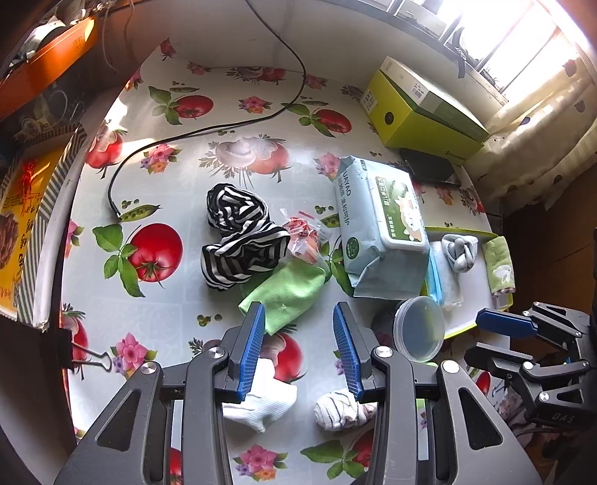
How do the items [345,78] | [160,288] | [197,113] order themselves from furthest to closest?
[345,78] > [197,113] > [160,288]

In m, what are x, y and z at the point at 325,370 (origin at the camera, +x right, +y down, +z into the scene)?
(0.031, 0.129, 0.222)

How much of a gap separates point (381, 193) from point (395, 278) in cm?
9.6

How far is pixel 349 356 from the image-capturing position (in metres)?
0.083

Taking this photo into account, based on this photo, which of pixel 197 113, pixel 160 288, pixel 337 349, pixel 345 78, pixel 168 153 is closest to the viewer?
pixel 160 288

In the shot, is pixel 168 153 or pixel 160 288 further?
pixel 168 153

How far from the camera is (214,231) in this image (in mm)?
243

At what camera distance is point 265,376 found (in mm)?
183

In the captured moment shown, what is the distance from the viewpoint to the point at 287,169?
0.295 m

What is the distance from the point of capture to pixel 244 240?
197 millimetres

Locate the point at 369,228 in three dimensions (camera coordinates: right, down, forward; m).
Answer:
(0.074, -0.022, 0.226)

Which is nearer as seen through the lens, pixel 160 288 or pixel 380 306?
pixel 160 288

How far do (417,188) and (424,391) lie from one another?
1.233ft

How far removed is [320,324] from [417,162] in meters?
0.348

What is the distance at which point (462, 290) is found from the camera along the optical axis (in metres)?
0.304

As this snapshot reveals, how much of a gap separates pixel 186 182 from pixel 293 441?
32.8 centimetres

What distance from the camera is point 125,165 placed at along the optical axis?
9.22 inches

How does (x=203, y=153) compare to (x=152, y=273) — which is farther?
(x=203, y=153)

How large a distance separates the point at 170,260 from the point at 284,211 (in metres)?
0.144

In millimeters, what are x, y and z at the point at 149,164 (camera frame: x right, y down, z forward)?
(-198, -116, 247)

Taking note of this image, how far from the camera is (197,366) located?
0.227 ft

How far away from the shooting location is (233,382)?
0.224ft

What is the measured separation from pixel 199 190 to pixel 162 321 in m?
0.157
